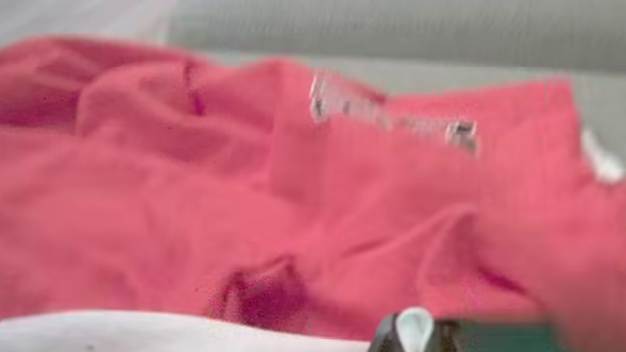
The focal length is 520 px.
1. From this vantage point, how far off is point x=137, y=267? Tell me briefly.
17 centimetres or so.
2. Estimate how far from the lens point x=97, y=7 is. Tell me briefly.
Roughly 166 centimetres.
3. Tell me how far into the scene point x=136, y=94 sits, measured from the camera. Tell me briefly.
Maybe 23 centimetres.
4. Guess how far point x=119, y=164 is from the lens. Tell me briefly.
About 21 centimetres from the camera.
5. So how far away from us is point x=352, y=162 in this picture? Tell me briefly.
It's 18 centimetres away.
